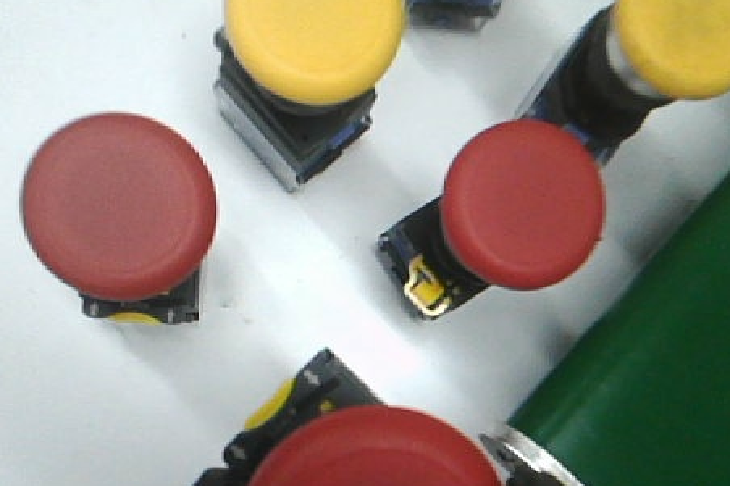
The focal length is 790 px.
The red round-capped button at pixel [118, 191] is roughly 38mm across.
The physical width of the red-capped button at pixel [524, 191] comes out to 37mm.
The estimated depth of the red round-capped button at pixel [118, 191] from the camera is 162mm.
Judging by eye, the yellow button at pixel [318, 47] is 169mm from the camera.
The scene depth at the red-capped button at pixel [524, 191] is 177mm.
